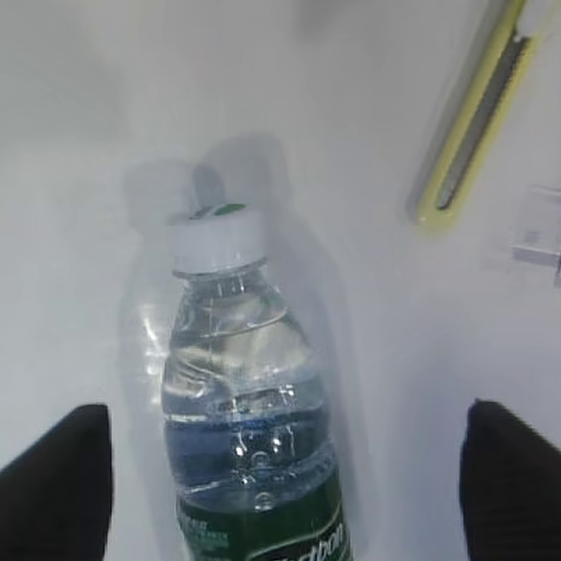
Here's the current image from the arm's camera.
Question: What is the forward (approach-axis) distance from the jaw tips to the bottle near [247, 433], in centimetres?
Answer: roughly 9.2 centimetres

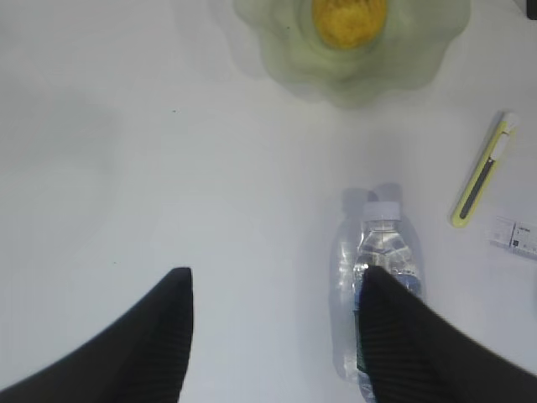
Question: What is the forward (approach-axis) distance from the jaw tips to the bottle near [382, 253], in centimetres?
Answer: roughly 23.0 centimetres

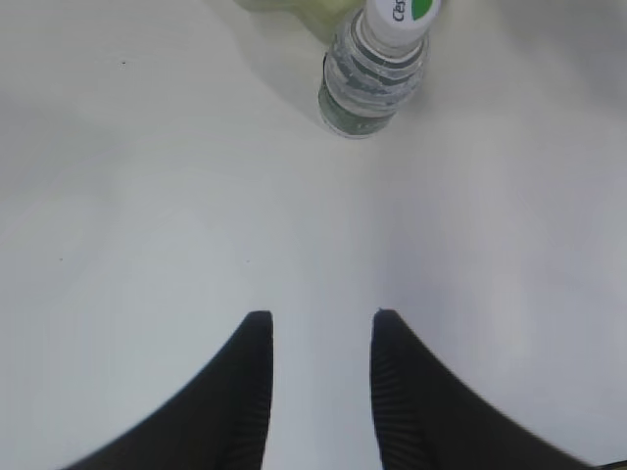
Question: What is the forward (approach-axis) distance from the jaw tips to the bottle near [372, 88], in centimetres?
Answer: roughly 18.6 centimetres

